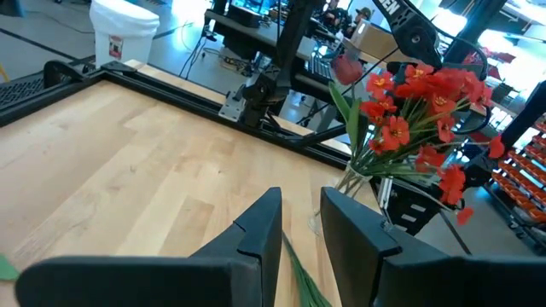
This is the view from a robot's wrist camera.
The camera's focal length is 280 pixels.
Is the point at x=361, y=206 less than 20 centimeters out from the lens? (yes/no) Yes
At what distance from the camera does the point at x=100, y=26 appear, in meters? ~2.025 meters
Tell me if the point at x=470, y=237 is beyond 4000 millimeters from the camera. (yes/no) No
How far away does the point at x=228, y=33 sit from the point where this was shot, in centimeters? ~116.5 centimeters
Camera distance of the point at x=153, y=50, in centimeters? ~322.1 centimeters
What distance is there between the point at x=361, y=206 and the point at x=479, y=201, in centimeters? ~426.7 centimeters
